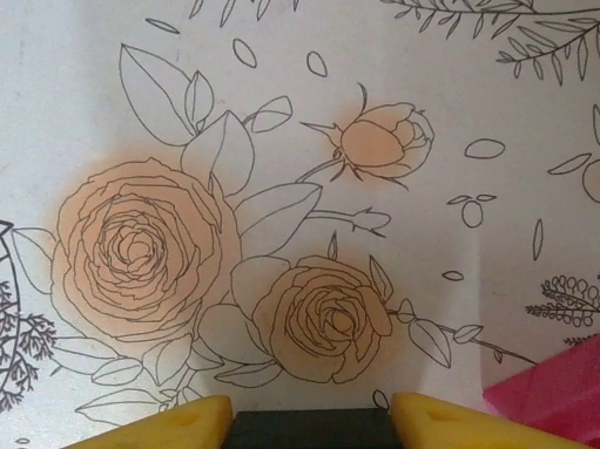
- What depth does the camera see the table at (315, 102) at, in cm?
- Around 9.8 centimeters.
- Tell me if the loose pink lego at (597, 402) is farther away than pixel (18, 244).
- no
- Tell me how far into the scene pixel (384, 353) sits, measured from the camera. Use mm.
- The camera is 94 millimeters from pixel (384, 353).
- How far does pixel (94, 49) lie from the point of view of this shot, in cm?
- Depth: 10.1 centimeters.
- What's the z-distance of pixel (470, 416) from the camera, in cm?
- It's about 7.6 centimeters away.
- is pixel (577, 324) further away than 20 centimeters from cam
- no
